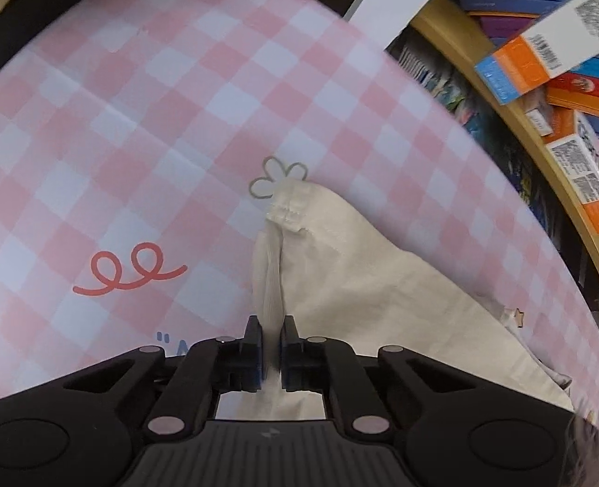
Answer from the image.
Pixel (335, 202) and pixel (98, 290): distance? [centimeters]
13.4 cm.
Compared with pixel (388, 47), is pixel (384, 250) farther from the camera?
No.
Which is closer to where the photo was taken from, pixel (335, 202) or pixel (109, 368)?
Pixel (109, 368).
